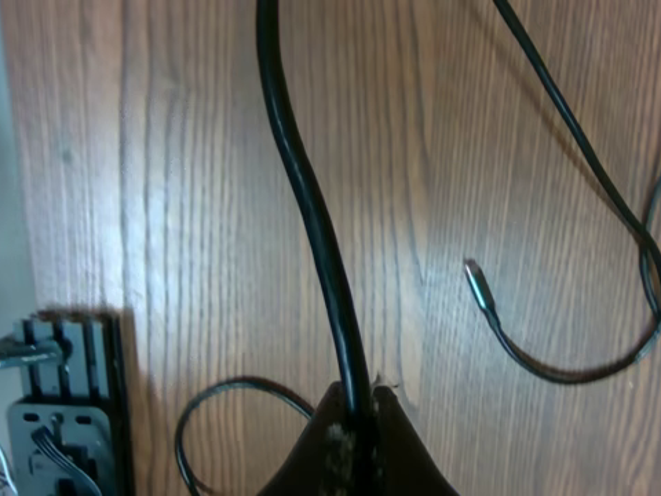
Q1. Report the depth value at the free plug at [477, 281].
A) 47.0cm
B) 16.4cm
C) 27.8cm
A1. C) 27.8cm

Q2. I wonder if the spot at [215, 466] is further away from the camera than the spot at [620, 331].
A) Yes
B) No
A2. A) Yes

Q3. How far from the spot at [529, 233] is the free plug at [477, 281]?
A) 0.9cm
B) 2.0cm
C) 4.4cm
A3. C) 4.4cm

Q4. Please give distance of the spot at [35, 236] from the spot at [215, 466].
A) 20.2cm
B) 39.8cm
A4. A) 20.2cm

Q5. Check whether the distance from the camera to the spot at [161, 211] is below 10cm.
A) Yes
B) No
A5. B) No

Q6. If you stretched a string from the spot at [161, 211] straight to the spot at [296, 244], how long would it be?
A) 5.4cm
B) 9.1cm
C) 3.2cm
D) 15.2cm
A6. B) 9.1cm

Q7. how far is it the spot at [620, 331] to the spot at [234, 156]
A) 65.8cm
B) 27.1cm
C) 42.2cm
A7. B) 27.1cm

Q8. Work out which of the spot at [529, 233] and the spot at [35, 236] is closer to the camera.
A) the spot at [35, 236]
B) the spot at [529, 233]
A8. B) the spot at [529, 233]

